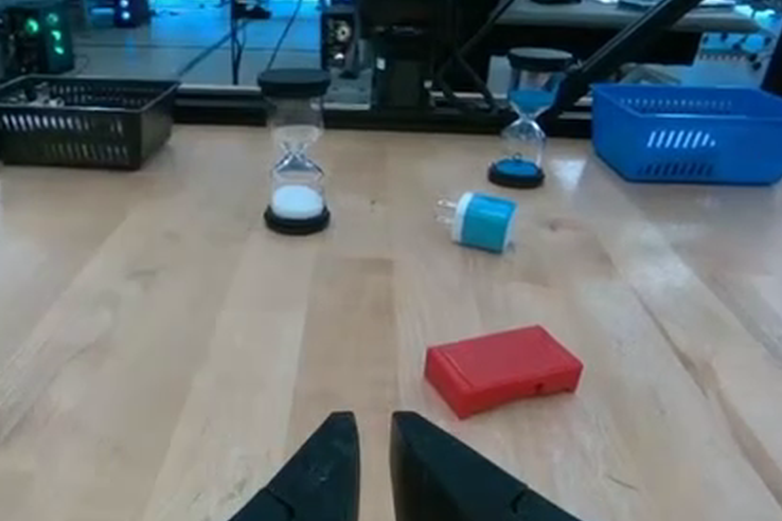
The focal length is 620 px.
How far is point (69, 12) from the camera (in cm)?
461.0
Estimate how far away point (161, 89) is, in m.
0.576
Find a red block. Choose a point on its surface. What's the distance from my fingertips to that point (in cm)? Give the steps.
Where the fingertips would meet: pixel (368, 432), depth ≈ 11.0 cm
Red block: pixel (506, 368), depth ≈ 26.8 cm
Ahead = object depth − fingertip depth = 26.8 − 11.0 = 15.8 cm
Right of the fingertips ≈ 7.5 cm
Down from the fingertips ≈ 0.0 cm
Straight-line distance = √(ahead² + right² + down²) = √(15.8² + 7.5² + 0.0²) = 17.5 cm
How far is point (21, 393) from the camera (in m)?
0.275
